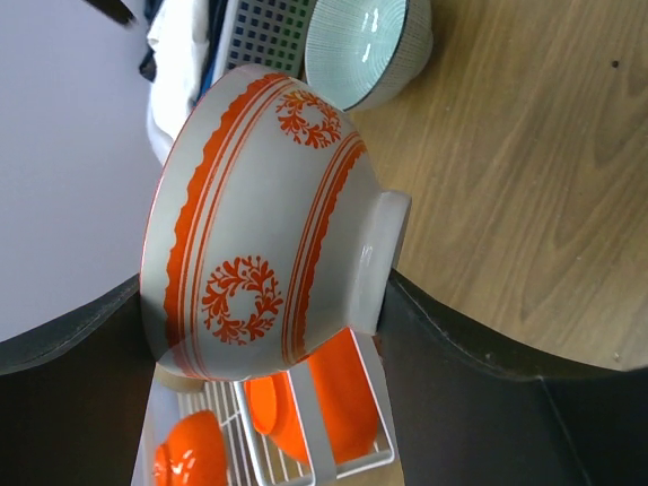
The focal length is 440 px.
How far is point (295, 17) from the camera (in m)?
0.427
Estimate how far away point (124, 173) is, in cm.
66.7
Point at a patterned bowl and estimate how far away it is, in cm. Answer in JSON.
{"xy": [370, 31], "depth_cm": 33.4}
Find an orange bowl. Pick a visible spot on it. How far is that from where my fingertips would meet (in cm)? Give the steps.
Where the fingertips would meet: at (270, 276), depth ≈ 14.9 cm
Orange bowl: at (192, 454), depth ≈ 47.4 cm
Ahead = object depth - fingertip depth = 47.4 - 14.9 = 32.5 cm
Right of the fingertips ≈ -9.9 cm
Down from the fingertips ≈ 23.5 cm
Straight-line distance = sqrt(ahead^2 + right^2 + down^2) = sqrt(32.5^2 + (-9.9)^2 + 23.5^2) = 41.3 cm
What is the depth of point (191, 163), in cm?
10.9
